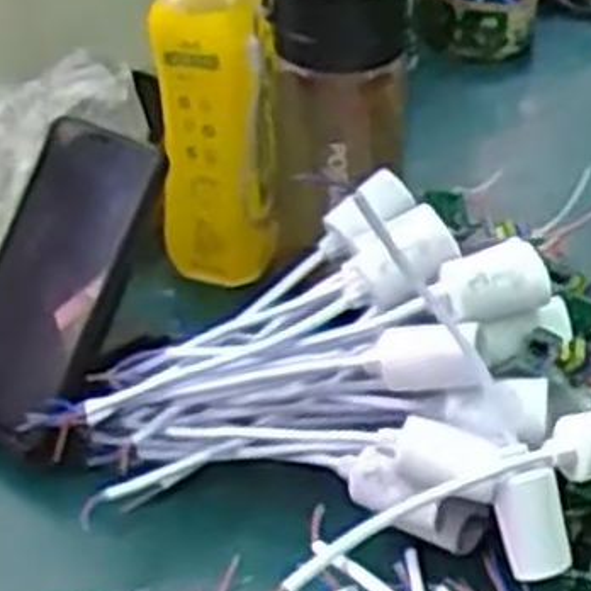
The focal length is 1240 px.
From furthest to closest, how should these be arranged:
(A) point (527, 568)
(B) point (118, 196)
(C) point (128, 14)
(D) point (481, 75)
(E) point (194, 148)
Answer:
(D) point (481, 75)
(C) point (128, 14)
(E) point (194, 148)
(B) point (118, 196)
(A) point (527, 568)

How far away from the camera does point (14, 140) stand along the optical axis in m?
0.660

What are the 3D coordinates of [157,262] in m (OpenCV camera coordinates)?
(-0.088, -0.021, 0.794)

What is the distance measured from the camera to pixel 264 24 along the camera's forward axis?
623mm

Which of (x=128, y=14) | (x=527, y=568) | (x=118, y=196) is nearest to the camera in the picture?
(x=527, y=568)

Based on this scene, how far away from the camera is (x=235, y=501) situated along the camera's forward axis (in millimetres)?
605

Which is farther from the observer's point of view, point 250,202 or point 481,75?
point 481,75

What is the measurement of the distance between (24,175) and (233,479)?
0.204m

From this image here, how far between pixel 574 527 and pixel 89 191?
28.0 cm

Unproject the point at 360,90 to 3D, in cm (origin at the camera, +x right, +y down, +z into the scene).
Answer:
(3.4, -10.5, 63.6)

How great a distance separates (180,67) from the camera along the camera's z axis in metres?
0.654

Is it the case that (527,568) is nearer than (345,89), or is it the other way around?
(527,568)

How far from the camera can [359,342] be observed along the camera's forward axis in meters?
0.573

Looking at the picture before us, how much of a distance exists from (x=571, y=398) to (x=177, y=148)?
0.881 ft

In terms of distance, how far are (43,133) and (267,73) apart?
12.4 cm

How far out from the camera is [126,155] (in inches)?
23.66

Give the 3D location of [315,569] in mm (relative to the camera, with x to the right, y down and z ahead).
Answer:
(7, 105, 480)

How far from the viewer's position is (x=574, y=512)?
0.551 meters

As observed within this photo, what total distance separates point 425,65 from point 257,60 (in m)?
0.350

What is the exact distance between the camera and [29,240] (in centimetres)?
65.4

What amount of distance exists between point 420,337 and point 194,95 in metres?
0.200

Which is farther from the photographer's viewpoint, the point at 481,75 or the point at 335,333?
the point at 481,75

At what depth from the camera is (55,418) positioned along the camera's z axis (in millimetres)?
585
